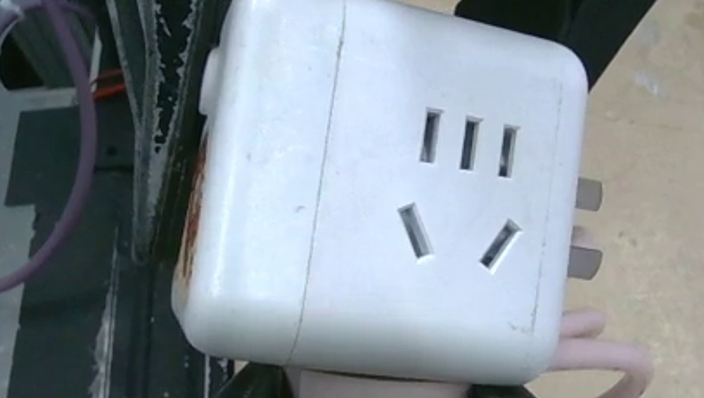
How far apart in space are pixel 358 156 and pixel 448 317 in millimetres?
27

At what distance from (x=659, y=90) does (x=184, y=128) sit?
1.257 ft

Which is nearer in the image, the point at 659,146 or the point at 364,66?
the point at 364,66

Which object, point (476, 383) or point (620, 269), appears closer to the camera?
point (476, 383)

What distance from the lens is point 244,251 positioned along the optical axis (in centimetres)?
10.3

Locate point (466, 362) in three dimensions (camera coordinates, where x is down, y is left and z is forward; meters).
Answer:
(0.025, -0.017, 0.112)

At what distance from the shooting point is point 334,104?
10.7 centimetres

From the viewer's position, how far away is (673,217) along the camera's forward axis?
402 millimetres

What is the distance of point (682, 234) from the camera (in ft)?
1.30

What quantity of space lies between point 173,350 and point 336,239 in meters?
0.30

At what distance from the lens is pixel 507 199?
0.371 feet

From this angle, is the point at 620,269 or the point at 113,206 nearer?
the point at 620,269

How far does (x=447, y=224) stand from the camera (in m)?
0.11

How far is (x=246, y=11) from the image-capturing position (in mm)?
106

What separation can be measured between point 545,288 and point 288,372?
44 millimetres

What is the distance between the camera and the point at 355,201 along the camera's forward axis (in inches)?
4.22

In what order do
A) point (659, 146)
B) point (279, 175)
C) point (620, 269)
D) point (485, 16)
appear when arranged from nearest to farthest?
1. point (279, 175)
2. point (485, 16)
3. point (620, 269)
4. point (659, 146)

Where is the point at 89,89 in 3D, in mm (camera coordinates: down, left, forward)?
(-53, 128, 372)

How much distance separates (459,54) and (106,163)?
14.07 inches

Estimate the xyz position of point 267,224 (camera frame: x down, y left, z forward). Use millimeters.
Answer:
(3, 12, 104)

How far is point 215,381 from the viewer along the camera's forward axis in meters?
0.38

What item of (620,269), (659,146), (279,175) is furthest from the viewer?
(659,146)
